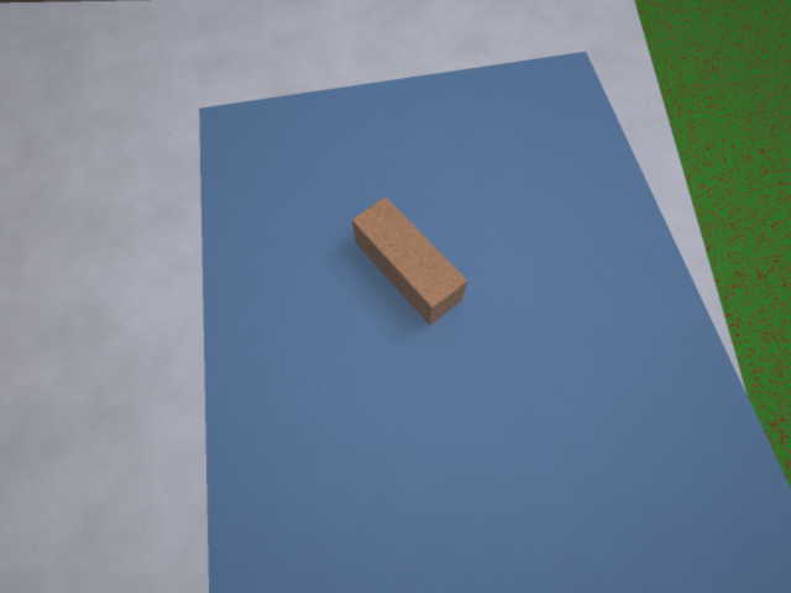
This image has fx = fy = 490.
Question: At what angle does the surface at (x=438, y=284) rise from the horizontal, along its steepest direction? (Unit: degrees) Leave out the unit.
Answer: 0

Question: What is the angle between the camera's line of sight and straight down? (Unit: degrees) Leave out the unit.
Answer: 23

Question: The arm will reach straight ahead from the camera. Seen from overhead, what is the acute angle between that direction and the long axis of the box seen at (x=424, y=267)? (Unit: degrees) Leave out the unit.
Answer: 36

